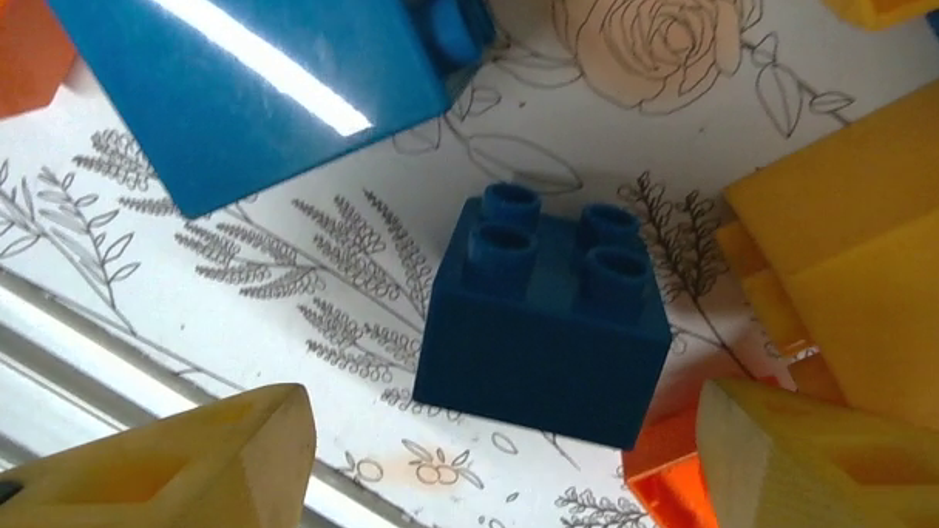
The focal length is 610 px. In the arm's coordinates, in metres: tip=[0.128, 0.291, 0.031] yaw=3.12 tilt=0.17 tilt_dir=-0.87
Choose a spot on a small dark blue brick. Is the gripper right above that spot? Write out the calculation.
Small dark blue brick: at (541, 326)
Spot straight below the gripper: (506, 408)
Offset right in the image ≈ 0.006 m
Offset up in the image ≈ 0.020 m
Image right, in the arm's axes = (cos(yaw), sin(yaw)) = (cos(3.12), sin(3.12)) = (-1.000, 0.022)
Image up, in the arm's axes = (-sin(yaw), cos(yaw)) = (-0.022, -1.000)
Move = offset right * image right + offset up * image up = 0.006 * (-1.000, 0.022) + 0.020 * (-0.022, -1.000) = (-0.006, -0.020) m
New position = tip + move = (0.128, 0.291) + (-0.006, -0.020) = (0.122, 0.271) m
Length of the move = sqrt((-0.006)^2 + (-0.020)^2) = 0.021 m
Lined up (within 0.02 m)? 0.021 >= 0.02, so no
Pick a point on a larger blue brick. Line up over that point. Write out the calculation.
Larger blue brick: at (255, 33)
Spot straight below the gripper: (506, 408)
Offset right in the image ≈ -0.025 m
Offset up in the image ≈ 0.057 m
Image right, in the arm's axes = (cos(yaw), sin(yaw)) = (cos(3.12), sin(3.12)) = (-1.000, 0.022)
Image up, in the arm's axes = (-sin(yaw), cos(yaw)) = (-0.022, -1.000)
Move = offset right * image right + offset up * image up = -0.025 * (-1.000, 0.022) + 0.057 * (-0.022, -1.000) = (0.024, -0.058) m
New position = tip + move = (0.128, 0.291) + (0.024, -0.058) = (0.152, 0.233) m
Length of the move = sqrt(0.024^2 + (-0.058)^2) = 0.063 m
Lined up to begin with (within 0.02 m)? 0.063 >= 0.02, so no
